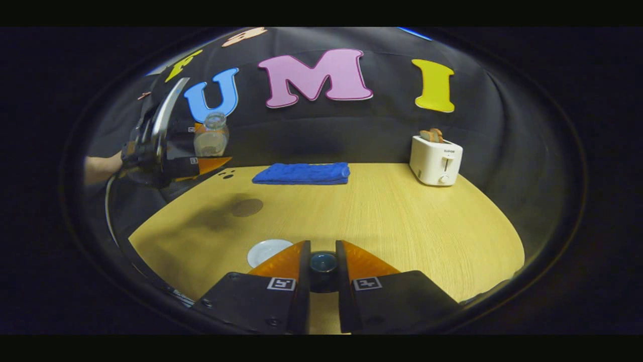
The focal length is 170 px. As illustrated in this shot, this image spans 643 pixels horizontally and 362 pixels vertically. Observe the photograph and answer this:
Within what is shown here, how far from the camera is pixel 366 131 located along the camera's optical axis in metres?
0.583

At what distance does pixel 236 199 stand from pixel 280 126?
35.6 cm

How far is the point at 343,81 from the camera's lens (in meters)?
0.459

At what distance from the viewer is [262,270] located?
8.4 cm

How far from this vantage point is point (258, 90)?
0.481m

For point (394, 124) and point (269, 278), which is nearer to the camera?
point (269, 278)

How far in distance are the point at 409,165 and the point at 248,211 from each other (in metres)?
0.667

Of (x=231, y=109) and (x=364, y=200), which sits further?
(x=231, y=109)

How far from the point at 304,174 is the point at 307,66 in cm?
47.0

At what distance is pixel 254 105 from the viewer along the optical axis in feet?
1.704

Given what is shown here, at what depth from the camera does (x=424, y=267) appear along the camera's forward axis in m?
0.210

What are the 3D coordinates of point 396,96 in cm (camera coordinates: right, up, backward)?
(27.8, 37.6, -47.1)

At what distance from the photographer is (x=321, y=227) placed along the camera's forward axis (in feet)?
1.167

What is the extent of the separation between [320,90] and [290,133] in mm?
227

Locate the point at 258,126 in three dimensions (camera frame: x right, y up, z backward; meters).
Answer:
(-0.262, 0.269, -0.581)

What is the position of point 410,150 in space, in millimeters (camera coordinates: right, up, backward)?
(385, 172, -617)

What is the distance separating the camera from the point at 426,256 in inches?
9.15

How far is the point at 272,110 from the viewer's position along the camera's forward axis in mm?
536

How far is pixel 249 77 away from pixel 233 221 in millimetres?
592

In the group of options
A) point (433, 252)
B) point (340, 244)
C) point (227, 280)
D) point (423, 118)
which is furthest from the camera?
point (423, 118)

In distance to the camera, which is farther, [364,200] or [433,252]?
[364,200]

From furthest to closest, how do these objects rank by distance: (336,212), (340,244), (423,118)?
(423,118) > (336,212) > (340,244)

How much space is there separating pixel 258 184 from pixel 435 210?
23.64 inches
